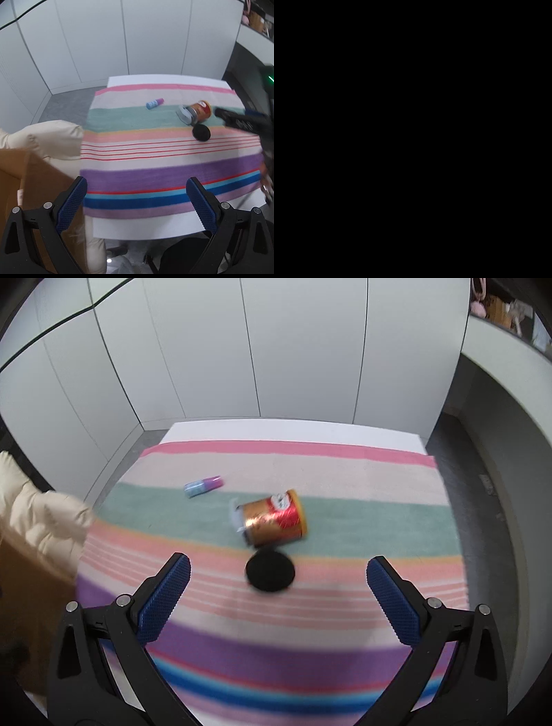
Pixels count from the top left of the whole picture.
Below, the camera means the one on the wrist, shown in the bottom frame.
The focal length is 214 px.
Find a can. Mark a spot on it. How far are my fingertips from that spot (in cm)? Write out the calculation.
Where the fingertips would meet: pixel (278, 553), depth ≈ 12.9 cm
Can: pixel (273, 519), depth ≈ 21.7 cm
Ahead = object depth - fingertip depth = 21.7 - 12.9 = 8.8 cm
Right of the fingertips ≈ -0.5 cm
Down from the fingertips ≈ -1.2 cm
Total distance = sqrt(ahead^2 + right^2 + down^2) = sqrt(8.8^2 + (-0.5)^2 + (-1.2)^2) = 8.9 cm
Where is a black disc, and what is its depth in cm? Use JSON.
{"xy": [270, 569], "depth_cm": 22.8}
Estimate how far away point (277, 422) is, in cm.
39.7
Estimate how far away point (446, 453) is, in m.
0.921
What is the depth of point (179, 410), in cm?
108.2
